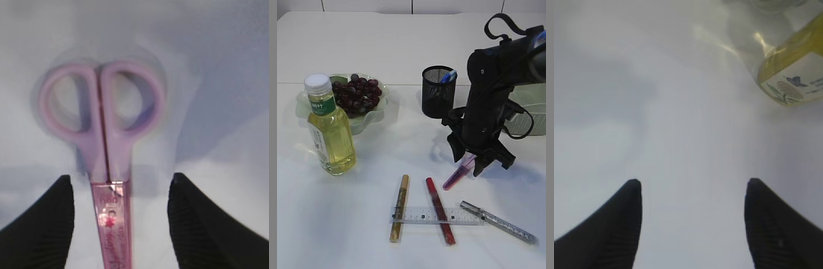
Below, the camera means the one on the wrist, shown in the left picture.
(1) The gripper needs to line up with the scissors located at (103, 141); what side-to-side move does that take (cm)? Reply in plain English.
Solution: Laterally, the scissors located at (103, 141) lies away from the gripper tips by 0.7 centimeters left.
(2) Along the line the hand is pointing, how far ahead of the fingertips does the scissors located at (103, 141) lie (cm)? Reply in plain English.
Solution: Projected onto the approach axis, the distance from the fingertips to the scissors located at (103, 141) comes to 0.8 centimeters.
